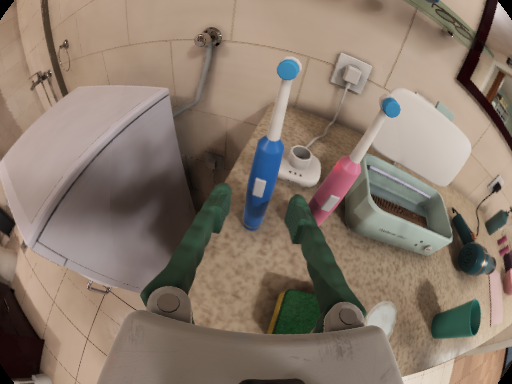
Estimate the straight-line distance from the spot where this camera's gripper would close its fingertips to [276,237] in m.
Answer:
0.092

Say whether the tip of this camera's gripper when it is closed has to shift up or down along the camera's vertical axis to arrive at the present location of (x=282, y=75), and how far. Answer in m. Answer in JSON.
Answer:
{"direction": "up", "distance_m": 0.078}

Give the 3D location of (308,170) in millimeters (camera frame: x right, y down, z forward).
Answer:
(90, -37, 307)

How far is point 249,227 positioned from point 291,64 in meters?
0.196

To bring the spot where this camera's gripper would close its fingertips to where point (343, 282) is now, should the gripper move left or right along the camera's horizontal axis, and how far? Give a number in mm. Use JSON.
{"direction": "right", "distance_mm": 45}

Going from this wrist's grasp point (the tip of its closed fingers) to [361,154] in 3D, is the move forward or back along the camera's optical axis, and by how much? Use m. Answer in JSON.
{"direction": "back", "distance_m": 0.049}

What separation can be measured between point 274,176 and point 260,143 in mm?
34

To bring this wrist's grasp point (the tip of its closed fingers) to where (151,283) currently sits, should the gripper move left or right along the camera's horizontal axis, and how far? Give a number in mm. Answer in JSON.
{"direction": "left", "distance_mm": 49}

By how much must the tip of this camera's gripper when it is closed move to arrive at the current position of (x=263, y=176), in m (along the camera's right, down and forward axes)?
(0.004, -0.026, -0.018)

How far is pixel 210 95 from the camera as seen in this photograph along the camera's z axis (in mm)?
517

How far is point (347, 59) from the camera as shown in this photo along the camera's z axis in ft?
1.034

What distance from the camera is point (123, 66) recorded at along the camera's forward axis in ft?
1.549

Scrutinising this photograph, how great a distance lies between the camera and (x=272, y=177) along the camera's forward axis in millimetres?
161

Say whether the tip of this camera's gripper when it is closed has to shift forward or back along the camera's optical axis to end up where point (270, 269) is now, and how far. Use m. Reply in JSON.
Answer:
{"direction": "forward", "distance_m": 0.045}

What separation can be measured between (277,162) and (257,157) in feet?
0.054

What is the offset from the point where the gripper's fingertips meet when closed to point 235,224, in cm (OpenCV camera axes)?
(-3.1, 3.2, 7.6)

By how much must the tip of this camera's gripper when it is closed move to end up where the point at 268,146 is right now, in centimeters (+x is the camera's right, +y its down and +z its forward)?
(0.7, -4.7, -4.0)

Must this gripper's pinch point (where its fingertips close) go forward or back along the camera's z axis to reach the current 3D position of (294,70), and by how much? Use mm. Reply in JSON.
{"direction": "back", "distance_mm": 92}

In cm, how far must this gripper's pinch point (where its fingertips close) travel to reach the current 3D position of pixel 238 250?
8.8

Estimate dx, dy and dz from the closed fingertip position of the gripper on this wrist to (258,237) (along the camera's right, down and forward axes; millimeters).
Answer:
(1, 49, 69)
